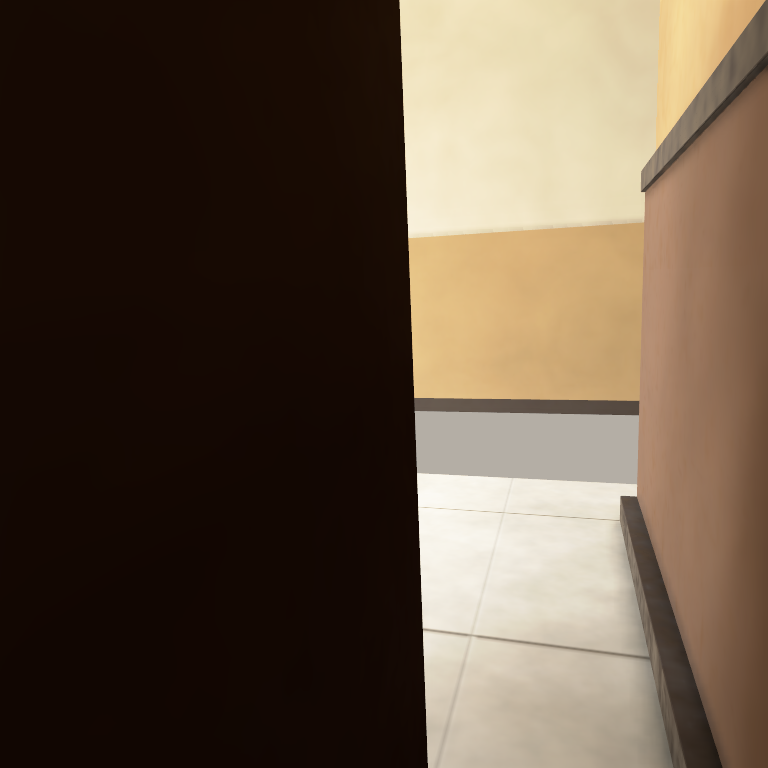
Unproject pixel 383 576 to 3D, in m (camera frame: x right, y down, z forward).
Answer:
(0.000, 0.146, 0.455)

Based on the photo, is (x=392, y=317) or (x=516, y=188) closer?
(x=392, y=317)

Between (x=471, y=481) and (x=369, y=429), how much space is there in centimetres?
156.5

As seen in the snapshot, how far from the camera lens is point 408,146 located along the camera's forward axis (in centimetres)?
281.7

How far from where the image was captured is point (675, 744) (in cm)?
77.1

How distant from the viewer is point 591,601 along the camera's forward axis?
1.194 metres

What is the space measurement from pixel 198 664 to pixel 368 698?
23.6 centimetres

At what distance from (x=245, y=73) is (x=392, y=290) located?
23.5 cm

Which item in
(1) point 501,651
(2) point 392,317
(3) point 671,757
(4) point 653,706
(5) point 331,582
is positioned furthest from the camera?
(1) point 501,651

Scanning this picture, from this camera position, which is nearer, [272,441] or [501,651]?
[272,441]

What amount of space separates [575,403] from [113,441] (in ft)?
9.109

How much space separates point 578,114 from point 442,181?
644mm

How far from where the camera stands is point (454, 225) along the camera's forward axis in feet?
9.248

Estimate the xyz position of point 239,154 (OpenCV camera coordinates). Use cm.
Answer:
(-6.1, -9.6, 25.1)

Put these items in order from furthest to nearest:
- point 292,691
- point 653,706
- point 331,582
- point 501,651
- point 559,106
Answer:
point 559,106, point 501,651, point 653,706, point 331,582, point 292,691

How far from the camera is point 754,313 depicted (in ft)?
1.940

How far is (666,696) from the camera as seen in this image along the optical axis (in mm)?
841

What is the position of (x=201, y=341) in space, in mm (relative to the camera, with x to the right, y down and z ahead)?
(-69, -16, 226)

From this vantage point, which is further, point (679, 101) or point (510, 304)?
point (510, 304)

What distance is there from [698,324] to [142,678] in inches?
33.43

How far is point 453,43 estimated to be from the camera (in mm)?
2682

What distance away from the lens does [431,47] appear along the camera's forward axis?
106.74 inches

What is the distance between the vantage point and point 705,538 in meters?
0.791
